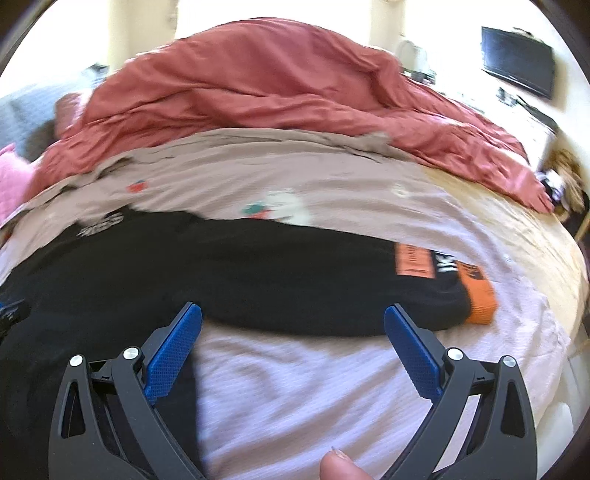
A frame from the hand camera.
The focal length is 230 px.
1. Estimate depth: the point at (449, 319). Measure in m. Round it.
0.17 metres
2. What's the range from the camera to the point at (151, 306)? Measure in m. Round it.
0.18 metres
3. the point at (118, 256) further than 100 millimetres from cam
yes
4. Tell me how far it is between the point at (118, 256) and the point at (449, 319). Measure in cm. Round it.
38 centimetres
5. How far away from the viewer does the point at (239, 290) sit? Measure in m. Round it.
0.20 metres
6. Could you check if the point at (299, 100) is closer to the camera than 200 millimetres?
no
